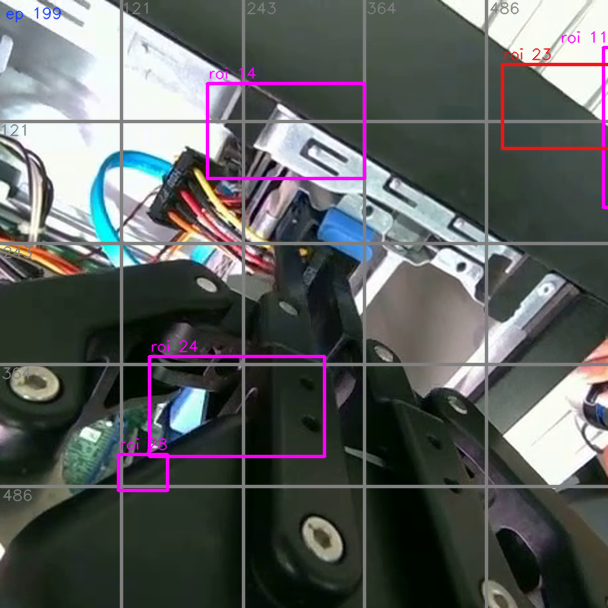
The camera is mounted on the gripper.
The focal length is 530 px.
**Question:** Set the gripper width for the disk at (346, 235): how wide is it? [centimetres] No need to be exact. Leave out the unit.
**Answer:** 1

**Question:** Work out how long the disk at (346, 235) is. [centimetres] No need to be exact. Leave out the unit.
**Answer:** 2

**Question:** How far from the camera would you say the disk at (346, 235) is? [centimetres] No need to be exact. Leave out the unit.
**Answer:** 15

